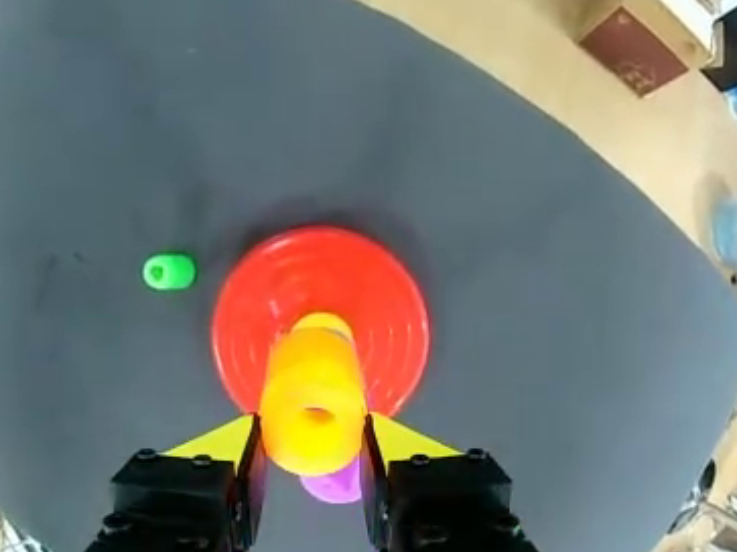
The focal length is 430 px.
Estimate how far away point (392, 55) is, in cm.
35.7
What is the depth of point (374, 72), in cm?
35.6
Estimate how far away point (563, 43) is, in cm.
112.8
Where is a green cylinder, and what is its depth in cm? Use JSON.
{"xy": [169, 272], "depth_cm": 30.8}
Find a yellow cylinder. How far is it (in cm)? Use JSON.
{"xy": [313, 410], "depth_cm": 12.4}
